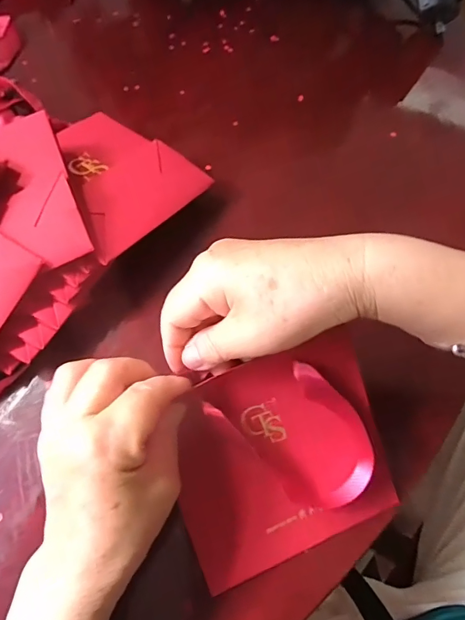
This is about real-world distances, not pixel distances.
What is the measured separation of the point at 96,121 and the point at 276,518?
381 mm

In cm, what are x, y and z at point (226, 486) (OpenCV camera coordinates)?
(-0.4, 11.6, 27.0)

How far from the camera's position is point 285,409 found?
274 mm

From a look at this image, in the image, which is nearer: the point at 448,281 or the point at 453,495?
the point at 448,281

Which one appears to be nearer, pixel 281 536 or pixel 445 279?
pixel 445 279

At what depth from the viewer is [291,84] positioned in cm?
50.7

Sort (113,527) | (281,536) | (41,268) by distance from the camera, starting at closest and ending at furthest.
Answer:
1. (113,527)
2. (281,536)
3. (41,268)

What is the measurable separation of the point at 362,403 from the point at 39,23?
2.539 feet

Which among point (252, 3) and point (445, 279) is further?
point (252, 3)

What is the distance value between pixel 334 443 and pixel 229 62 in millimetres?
453

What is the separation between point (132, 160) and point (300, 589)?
14.15 inches

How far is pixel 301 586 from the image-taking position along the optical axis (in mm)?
265

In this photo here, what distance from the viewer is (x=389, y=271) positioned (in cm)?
20.3

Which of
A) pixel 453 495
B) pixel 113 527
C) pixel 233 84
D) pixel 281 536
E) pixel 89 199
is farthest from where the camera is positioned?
pixel 453 495

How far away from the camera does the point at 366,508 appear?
281 millimetres

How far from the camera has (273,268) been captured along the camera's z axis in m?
0.206

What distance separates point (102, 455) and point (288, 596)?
168mm

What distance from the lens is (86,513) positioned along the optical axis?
0.638 ft

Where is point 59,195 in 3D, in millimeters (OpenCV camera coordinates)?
(-129, -85, 310)

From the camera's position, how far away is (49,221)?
307 millimetres

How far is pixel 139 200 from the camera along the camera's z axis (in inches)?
13.80

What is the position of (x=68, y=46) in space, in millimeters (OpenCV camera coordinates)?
(-273, -436, 707)

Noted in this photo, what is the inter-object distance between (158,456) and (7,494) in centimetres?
13.9
